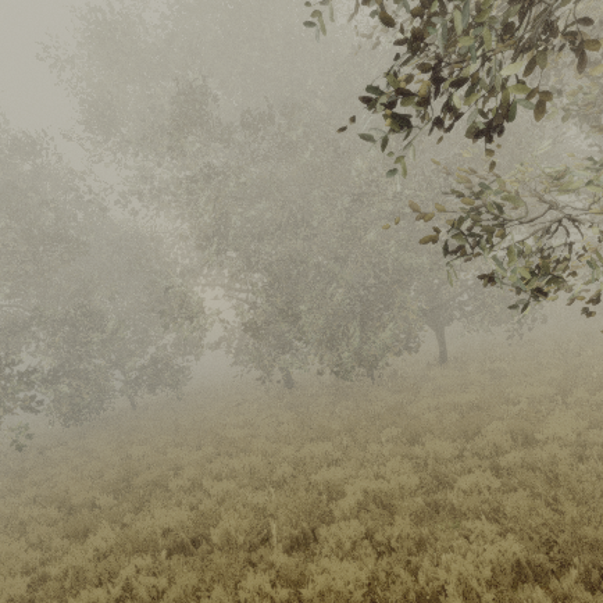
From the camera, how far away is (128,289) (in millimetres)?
24211

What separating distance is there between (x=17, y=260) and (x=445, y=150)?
1662cm

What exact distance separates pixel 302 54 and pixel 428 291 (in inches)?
410

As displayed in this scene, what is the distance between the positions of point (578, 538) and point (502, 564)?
1268 mm

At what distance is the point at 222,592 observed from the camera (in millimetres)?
5153

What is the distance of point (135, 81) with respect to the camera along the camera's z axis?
1662 centimetres

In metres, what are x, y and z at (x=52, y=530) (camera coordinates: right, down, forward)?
(-4.79, 4.39, 7.89)

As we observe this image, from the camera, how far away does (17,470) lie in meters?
14.9

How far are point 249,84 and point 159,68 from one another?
3.64m

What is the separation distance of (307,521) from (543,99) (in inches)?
250

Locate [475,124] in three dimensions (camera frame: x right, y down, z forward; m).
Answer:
(1.25, -1.29, 3.47)

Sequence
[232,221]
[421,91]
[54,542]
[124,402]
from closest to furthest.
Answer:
[421,91], [54,542], [232,221], [124,402]

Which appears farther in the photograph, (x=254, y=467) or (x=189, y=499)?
(x=254, y=467)

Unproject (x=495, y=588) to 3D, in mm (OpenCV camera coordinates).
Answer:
(2107, 3169, 4980)

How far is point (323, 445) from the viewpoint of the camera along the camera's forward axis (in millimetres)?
10049

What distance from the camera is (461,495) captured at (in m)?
6.75

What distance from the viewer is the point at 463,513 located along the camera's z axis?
6684 mm

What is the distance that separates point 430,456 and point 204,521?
4.19 metres

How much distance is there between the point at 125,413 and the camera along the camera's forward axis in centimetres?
2384

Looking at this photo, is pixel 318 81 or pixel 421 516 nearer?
pixel 421 516

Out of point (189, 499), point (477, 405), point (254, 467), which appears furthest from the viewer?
point (477, 405)

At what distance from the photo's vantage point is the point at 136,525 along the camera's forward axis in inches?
310

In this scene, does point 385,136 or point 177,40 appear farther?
point 177,40
